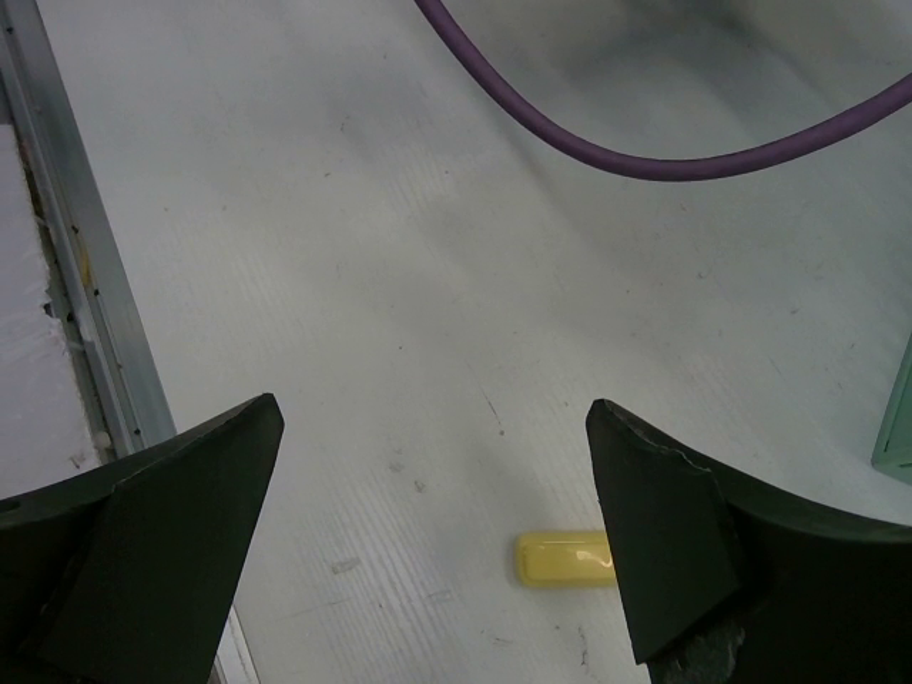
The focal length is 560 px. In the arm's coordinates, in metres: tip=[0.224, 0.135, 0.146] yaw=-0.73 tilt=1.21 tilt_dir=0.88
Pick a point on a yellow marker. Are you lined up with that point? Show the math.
Yellow marker: at (552, 559)
Where the gripper would land, going straight down: (469, 468)
Offset right in the picture ≈ 0.037 m
Offset up in the picture ≈ -0.040 m
Picture right, in the arm's axes = (cos(yaw), sin(yaw)) = (cos(-0.73), sin(-0.73)) = (0.745, -0.667)
Picture up, in the arm's axes = (-sin(yaw), cos(yaw)) = (0.667, 0.745)
Move = offset right × picture right + offset up × picture up = 0.037 × (0.745, -0.667) + (-0.040) × (0.667, 0.745) = (0.001, -0.054) m
Target = tip + move = (0.224, 0.135) + (0.001, -0.054) = (0.225, 0.081) m
Distance to move = √(0.001² + (-0.054)²) = 0.054 m
Lined up (within 0.02 m)? 0.054 ≥ 0.02, so no
